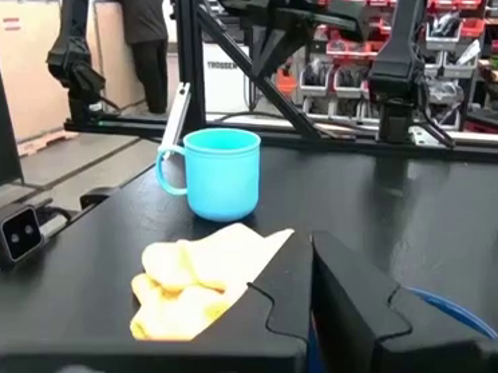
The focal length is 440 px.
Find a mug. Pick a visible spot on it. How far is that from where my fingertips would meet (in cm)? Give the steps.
Where the fingertips would meet: pixel (309, 248), depth: about 10.9 cm
Mug: pixel (212, 187), depth: about 48.5 cm
Ahead = object depth - fingertip depth = 48.5 - 10.9 = 37.6 cm
Right of the fingertips: about -7.1 cm
Down from the fingertips: about -0.3 cm
Straight-line distance = sqrt(ahead^2 + right^2 + down^2) = sqrt(37.6^2 + (-7.1)^2 + (-0.3)^2) = 38.3 cm
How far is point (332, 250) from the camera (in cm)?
9.1
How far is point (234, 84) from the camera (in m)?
2.820
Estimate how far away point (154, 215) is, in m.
0.529
